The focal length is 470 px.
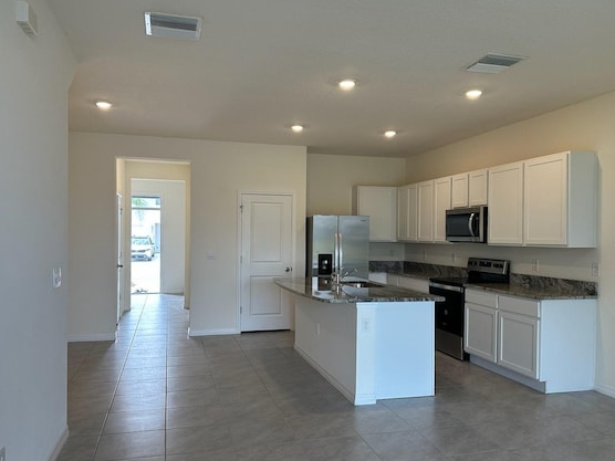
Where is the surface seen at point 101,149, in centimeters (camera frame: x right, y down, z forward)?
(-266, -104, 600)

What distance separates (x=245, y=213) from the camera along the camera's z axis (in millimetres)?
6537

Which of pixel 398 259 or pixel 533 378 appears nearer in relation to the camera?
pixel 533 378

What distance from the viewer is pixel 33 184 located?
7.89 feet

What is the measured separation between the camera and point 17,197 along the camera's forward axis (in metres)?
2.14

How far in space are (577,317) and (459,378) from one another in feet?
3.98

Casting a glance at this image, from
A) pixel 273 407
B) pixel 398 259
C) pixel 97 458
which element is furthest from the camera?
pixel 398 259

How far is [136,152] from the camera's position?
20.0 ft

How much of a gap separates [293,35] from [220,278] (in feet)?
13.2

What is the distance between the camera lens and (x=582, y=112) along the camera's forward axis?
444 centimetres

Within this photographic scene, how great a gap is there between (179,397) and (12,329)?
83.3 inches

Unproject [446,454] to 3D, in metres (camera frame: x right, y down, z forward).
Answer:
(0.88, 1.43, 2.94)

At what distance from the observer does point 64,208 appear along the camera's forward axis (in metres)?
3.08

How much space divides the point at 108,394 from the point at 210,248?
2.69 meters

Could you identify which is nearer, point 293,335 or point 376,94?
point 376,94

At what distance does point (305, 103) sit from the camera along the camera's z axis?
458 cm

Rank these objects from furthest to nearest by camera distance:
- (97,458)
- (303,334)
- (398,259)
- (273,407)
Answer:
1. (398,259)
2. (303,334)
3. (273,407)
4. (97,458)

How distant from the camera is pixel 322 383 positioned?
438 centimetres

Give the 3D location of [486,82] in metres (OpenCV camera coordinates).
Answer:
(1.48, -1.23, 3.91)

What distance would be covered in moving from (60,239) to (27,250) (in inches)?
26.6

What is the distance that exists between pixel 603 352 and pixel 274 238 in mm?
4122

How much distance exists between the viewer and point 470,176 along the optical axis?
554 centimetres
